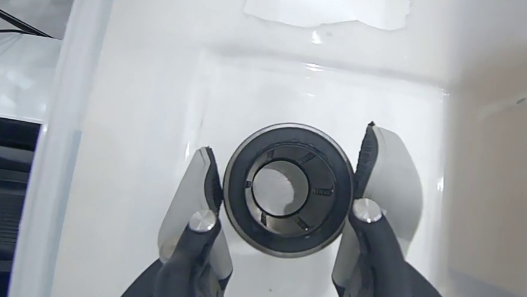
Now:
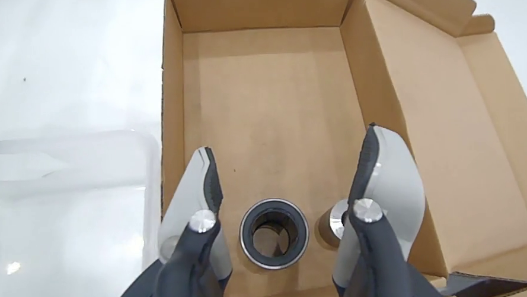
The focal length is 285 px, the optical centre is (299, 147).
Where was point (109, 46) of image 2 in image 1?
out of view
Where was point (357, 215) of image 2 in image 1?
on the gripper
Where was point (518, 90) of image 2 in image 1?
out of view
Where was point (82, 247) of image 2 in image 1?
hidden
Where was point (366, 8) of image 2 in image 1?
out of view
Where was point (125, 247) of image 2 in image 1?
hidden
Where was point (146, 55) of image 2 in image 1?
out of view
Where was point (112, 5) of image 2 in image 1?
out of view
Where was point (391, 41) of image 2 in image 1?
out of view
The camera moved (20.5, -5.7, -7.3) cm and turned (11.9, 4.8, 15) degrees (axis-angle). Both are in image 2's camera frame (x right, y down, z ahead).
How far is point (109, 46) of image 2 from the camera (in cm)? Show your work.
Match in image 1: out of view, so can't triangulate
Depth ≈ 33.2 cm
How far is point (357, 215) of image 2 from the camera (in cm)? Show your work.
Match in image 1: it moves with the camera, so can't triangulate
Depth ≈ 8.7 cm
